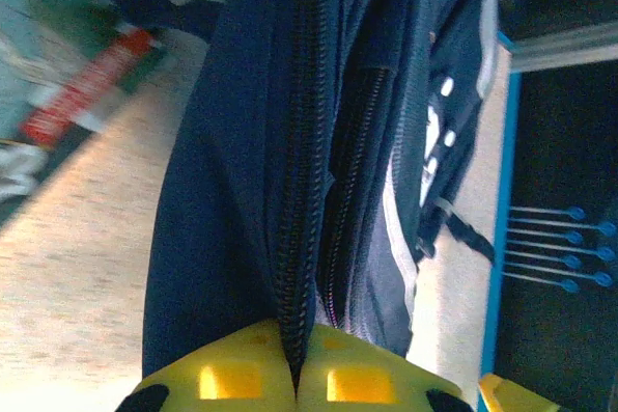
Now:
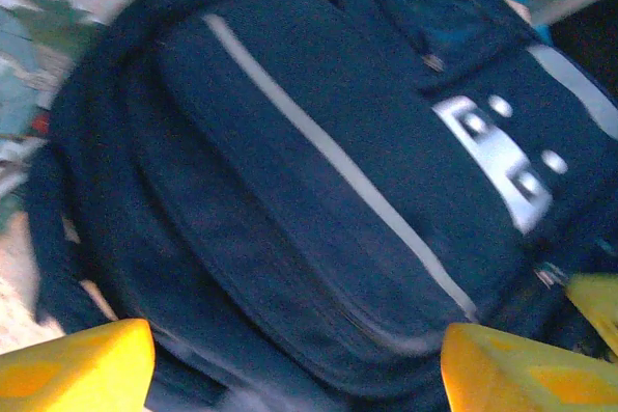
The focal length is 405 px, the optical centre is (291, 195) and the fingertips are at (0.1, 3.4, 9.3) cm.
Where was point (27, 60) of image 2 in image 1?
[23, 43]
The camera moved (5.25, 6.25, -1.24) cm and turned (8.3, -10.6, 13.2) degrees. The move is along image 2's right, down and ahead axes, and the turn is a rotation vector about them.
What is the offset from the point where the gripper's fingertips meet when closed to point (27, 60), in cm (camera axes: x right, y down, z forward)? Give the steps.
In image 1: (23, 43)
Lens distortion: small
Corrected for the turn = (23, 43) rotated by (-8.3, 10.6, -13.2) degrees = (109, 166)
Parallax in y = 166 - 60 = 106 px
Pixels from centre = 166 - 195 = -29 px
Depth = (focal length · move down - pixels from centre · move ahead) / parallax = (405 · 6.25 - (-29) · (-1.24)) / 106 = (2531.25 - 35.96) / 106 = 2495.29 / 106 = 23.5 cm
Right of the camera ≈ -15.5 cm
Down from the camera ≈ -7.9 cm
From the fingertips = (right, down, depth) - fingertips = (-15.5, -7.9, 23.5) - (0.1, 3.4, 9.3) = (-15.6, -11.3, 14.2) cm
Between the fingers? no
